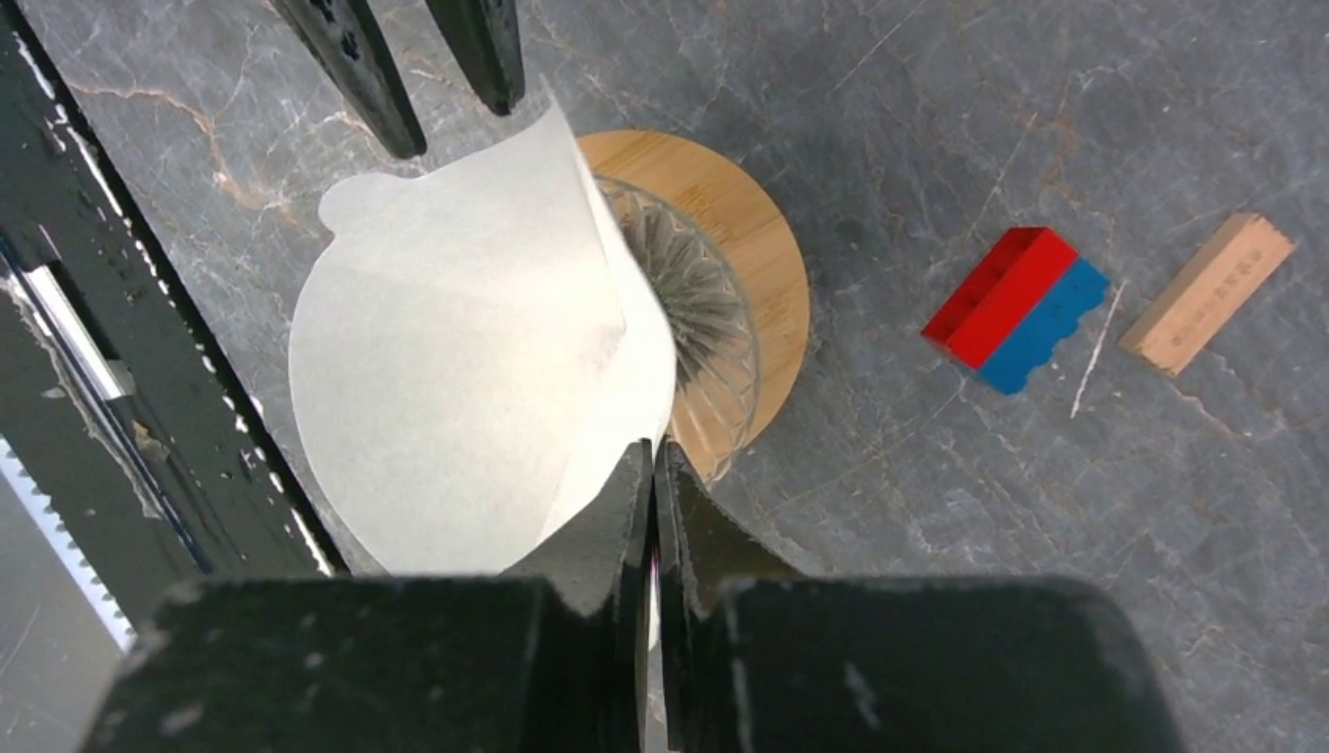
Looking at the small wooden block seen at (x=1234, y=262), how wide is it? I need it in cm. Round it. 3 centimetres.
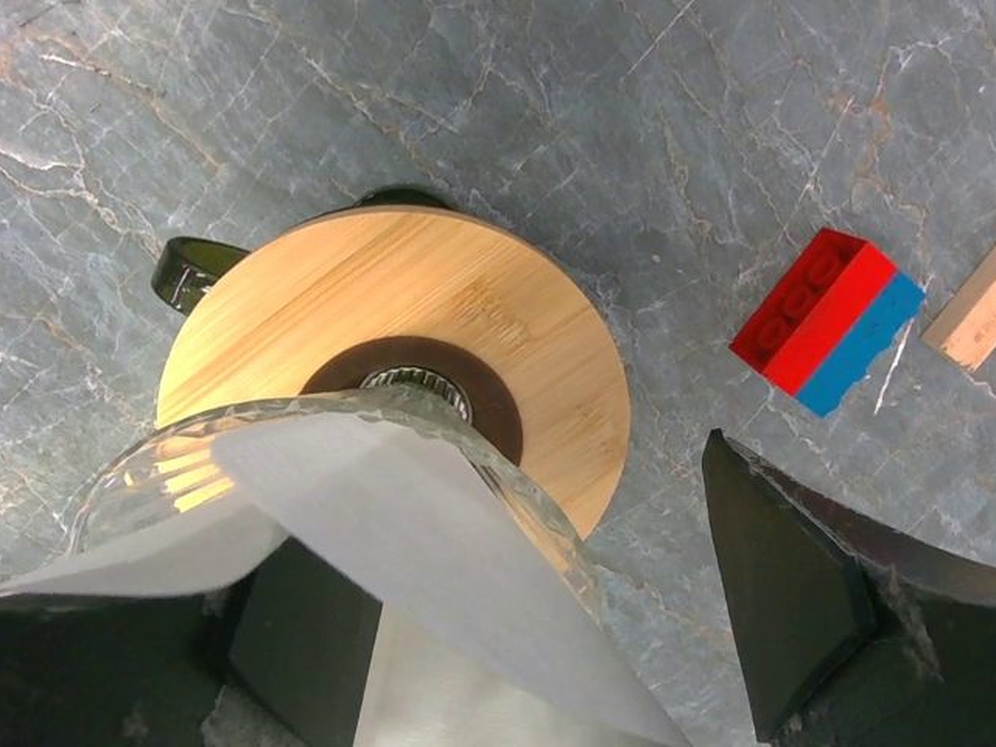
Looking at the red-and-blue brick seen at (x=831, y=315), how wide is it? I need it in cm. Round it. 6 centimetres.
